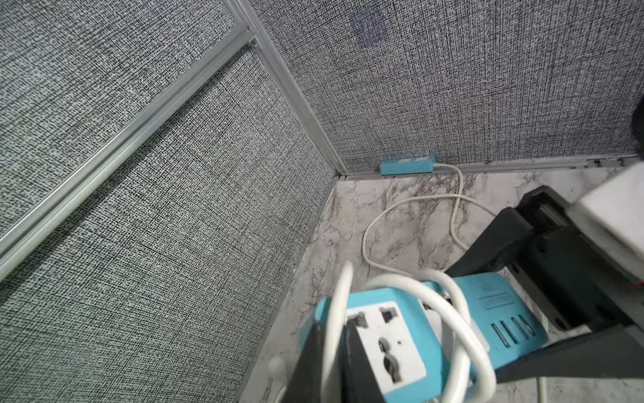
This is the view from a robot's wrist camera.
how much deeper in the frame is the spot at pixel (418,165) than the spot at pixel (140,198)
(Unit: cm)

22.9

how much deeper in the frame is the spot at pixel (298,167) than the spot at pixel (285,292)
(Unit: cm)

10.2

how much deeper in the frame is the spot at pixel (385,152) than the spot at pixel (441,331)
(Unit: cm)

58.3

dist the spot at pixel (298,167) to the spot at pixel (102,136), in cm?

43.8

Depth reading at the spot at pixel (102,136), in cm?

36.3

